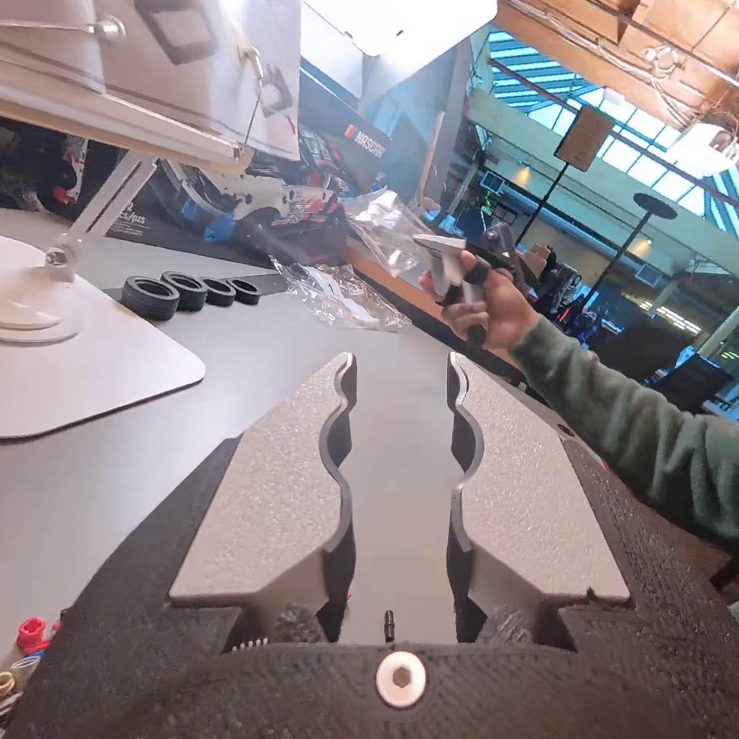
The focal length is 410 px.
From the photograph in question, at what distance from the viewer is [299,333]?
0.525 metres

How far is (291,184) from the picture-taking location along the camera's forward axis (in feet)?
2.045

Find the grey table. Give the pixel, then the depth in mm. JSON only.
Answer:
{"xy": [71, 517], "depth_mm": 206}

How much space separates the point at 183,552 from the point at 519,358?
52.6cm

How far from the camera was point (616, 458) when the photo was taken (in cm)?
48.1

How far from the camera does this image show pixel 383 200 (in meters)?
0.524

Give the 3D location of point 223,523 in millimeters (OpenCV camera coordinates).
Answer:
(-26, 28, 75)

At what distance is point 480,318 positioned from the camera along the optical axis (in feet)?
1.714

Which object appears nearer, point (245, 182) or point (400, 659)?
point (400, 659)

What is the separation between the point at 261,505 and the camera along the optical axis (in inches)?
3.07

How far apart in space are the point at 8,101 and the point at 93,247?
30.2 cm

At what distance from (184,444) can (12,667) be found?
0.473 feet

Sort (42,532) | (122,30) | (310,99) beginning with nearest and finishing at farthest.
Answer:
(42,532), (122,30), (310,99)

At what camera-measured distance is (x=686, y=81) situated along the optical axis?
4.202 m

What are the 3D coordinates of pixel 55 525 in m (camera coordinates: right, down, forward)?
(-0.143, 0.073, 0.200)

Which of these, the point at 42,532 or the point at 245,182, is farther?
the point at 245,182

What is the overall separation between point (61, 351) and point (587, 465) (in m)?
0.334

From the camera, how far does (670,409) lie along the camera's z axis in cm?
47.0
